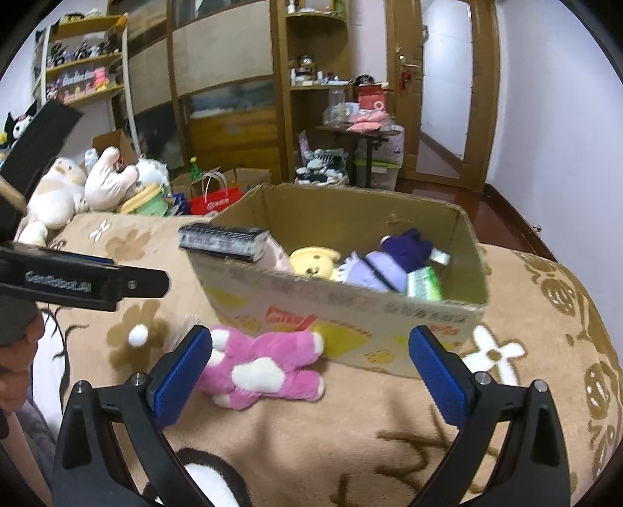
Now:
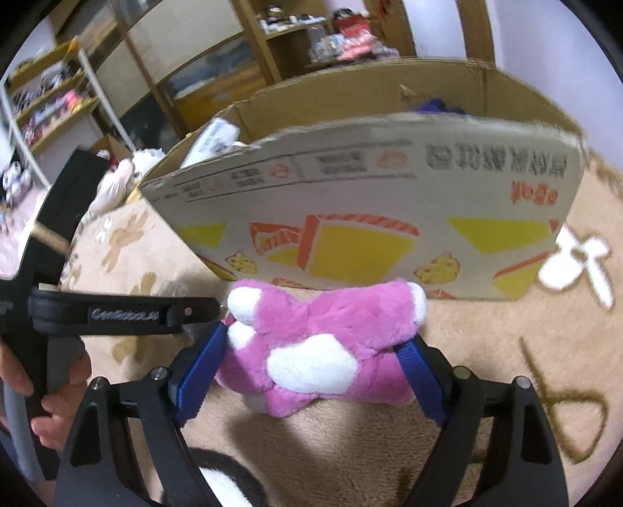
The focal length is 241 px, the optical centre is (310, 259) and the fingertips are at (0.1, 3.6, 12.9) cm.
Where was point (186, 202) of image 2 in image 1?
[227, 278]
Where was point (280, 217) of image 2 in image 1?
[293, 310]
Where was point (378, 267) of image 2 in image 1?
[343, 348]
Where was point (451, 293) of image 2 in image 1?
[387, 370]
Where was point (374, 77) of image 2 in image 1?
[373, 200]
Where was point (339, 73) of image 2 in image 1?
[348, 192]
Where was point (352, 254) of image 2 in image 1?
[329, 338]
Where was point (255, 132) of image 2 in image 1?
[271, 213]
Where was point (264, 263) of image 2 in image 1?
[268, 327]
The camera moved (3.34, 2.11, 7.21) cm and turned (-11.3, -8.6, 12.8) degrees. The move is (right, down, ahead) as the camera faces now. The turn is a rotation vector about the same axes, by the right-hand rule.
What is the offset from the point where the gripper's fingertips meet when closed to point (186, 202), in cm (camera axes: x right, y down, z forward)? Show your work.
Same point in image 1: (227, 278)
Lens distortion: too large to triangulate
Estimated depth ~ 12.1 cm
Right of the camera ~ -7.0 cm
Down from the camera ~ -3.2 cm
Offset = (right, down, depth) - fingertips = (-7.0, -3.2, 12.1) - (0.1, 3.6, 12.9) = (-7.1, -6.8, -0.8) cm
Would the fingertips close on that exact spot? no
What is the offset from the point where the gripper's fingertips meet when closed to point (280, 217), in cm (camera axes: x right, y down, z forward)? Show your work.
Same point in image 1: (293, 310)
Lens distortion: small
With the camera's turn undone = (293, 310) rotated by (11.3, 8.6, -12.8) degrees = (335, 261)
Parallax in x = 335 - 280 = 55 px
Pixels from centre = 335 - 310 = 25 px
Depth = (focal length * move right - pixels from centre * move ahead) / parallax = (241 * 3.34 - 25 * 7.21) / 55 = (804.94 - 180.25) / 55 = 624.69 / 55 = 11.4 cm
Right of the camera = (x - centre x) * depth / focal length = (280 - 310) * 11.4 / 241 = -1.4 cm
Down from the camera = (y - centre y) * depth / focal length = (217 - 259) * 11.4 / 241 = -2.0 cm
Offset = (right, down, depth) - fingertips = (-1.4, -2.0, 11.4) - (0.1, 3.6, 12.9) = (-1.5, -5.6, -1.5) cm
Would the fingertips close on that exact spot? no
